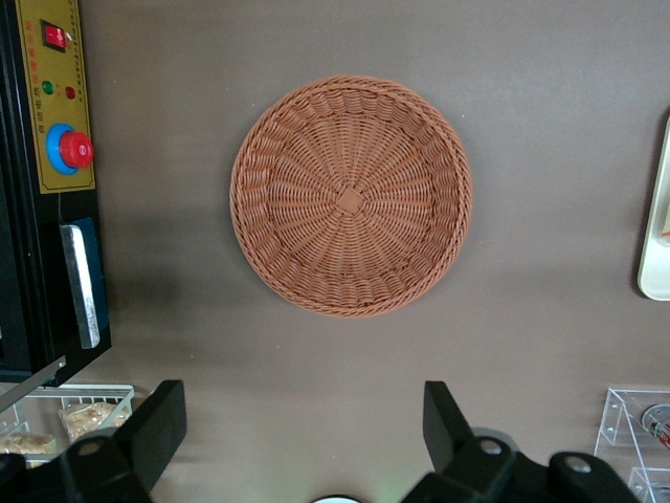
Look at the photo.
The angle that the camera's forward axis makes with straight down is 15°.
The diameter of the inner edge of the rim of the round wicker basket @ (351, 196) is 27.1 cm.
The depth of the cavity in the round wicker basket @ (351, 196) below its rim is 4.5 cm.
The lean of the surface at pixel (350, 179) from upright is 89°.
